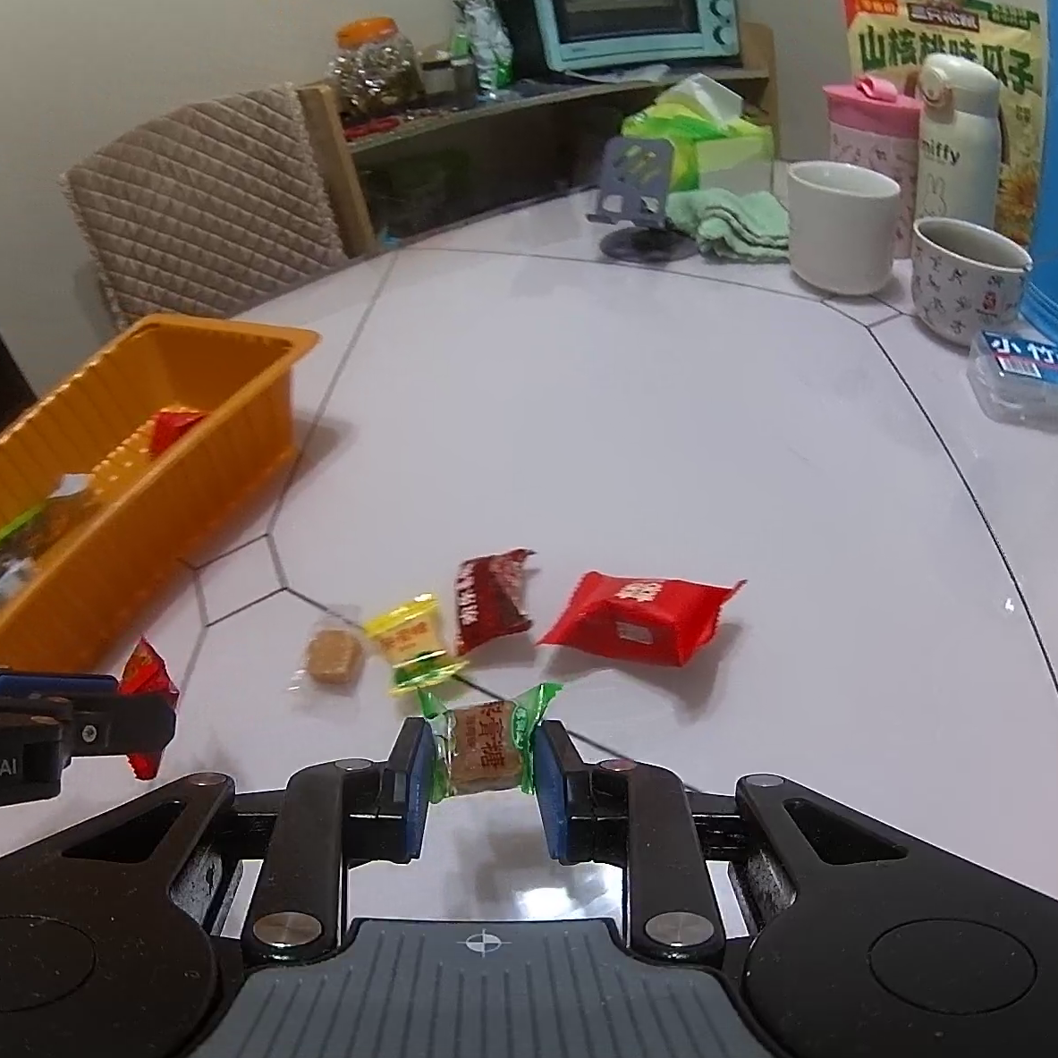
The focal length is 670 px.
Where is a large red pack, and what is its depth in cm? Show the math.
Pixel: (645, 621)
Opposite edges: (639, 662), (644, 580)
Size in pixels = √((644 − 639)² + (662 − 580)²) = 82 px
Actual size ≈ 3.0 cm
Depth = focal length × actual size / size in pixels = 670 × 3.0 / 82 = 24.5 cm
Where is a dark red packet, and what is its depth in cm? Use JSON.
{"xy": [491, 580], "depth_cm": 27.4}
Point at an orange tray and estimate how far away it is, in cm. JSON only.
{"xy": [158, 508], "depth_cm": 31.2}
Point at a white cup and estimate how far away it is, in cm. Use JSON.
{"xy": [843, 209], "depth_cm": 34.9}
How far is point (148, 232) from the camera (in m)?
0.935
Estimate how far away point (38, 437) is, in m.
0.397
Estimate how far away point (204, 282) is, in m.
1.030
